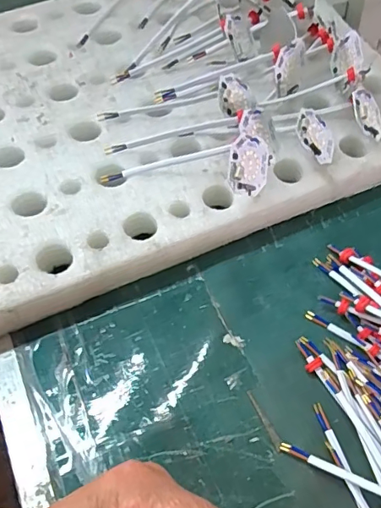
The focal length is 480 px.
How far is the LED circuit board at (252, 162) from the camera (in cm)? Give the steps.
Edge pixels: (249, 136), (249, 196)
True size ≈ 4.9 cm
Size in pixels = 196 - 136 = 60 px
Depth = focal length × true size / size in pixels = 480 × 4.9 / 60 = 39.2 cm
